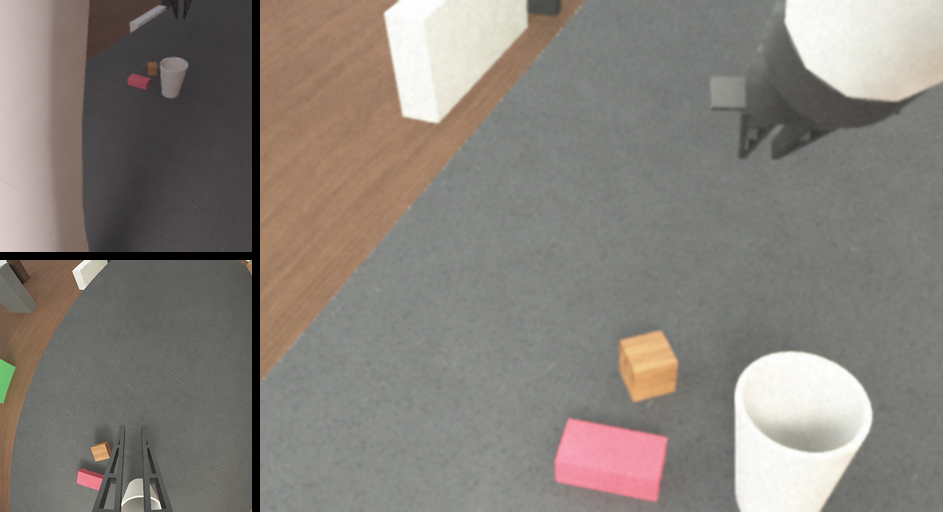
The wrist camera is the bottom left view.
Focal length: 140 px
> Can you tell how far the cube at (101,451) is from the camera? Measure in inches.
Approx. 9.6 in
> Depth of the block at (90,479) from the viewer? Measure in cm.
Approx. 24.0 cm
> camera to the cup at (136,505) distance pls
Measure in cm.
Approx. 20.8 cm
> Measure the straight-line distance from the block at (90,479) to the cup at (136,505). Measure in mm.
Approx. 110 mm
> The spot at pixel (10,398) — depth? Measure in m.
Approx. 1.019 m
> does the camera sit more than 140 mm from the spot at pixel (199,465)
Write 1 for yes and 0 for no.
1
